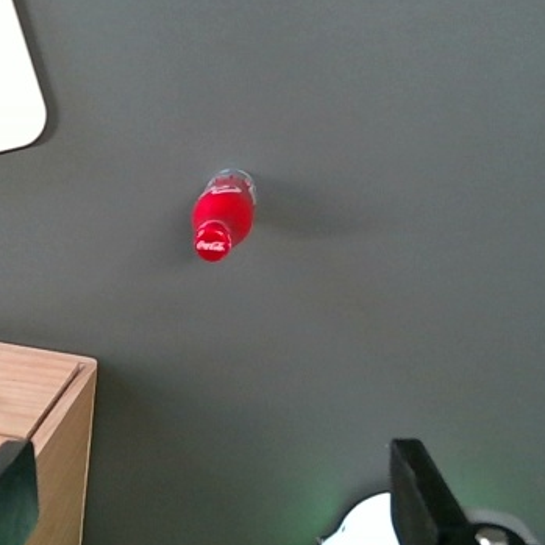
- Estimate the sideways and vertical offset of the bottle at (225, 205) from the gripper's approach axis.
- left by 8 mm / up by 41 mm
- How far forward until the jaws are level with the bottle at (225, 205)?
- 357 mm
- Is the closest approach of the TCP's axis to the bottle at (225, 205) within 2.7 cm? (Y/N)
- N
